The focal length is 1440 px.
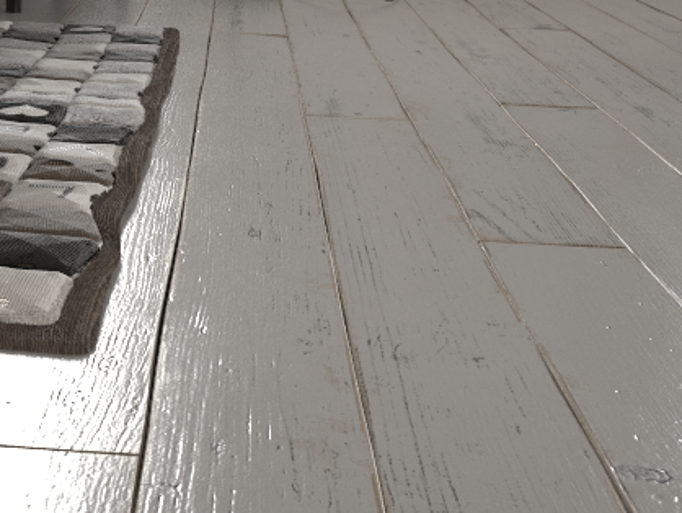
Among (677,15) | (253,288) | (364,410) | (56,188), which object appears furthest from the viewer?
(677,15)

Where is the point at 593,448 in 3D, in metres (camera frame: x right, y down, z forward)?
(0.18, 0.13, 1.08)

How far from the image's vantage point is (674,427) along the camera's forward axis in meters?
1.12

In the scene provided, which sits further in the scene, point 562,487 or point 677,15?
point 677,15

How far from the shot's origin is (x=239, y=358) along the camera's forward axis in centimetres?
117

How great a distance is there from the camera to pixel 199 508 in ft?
3.02

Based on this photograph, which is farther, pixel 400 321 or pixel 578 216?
pixel 578 216

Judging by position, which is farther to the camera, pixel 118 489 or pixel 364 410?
pixel 364 410

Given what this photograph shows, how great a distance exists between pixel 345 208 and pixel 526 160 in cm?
38

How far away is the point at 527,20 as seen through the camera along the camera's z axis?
11.0ft

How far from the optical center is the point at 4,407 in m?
1.05

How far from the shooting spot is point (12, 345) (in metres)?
1.16

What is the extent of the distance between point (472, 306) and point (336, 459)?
0.37 metres

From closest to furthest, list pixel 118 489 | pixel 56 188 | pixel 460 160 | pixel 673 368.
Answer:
pixel 118 489 → pixel 673 368 → pixel 56 188 → pixel 460 160

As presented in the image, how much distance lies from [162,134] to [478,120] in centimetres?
51

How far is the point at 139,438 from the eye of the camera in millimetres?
1020

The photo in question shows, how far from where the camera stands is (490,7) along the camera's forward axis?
3559 millimetres

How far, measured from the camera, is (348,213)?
5.36 feet

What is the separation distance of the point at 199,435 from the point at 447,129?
1.15 metres

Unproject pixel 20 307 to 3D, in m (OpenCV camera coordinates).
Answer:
(-0.27, 0.04, 1.19)

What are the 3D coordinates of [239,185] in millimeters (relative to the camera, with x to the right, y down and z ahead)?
(-120, -83, 1710)

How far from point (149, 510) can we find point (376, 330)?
398mm

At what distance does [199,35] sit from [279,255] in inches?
58.5
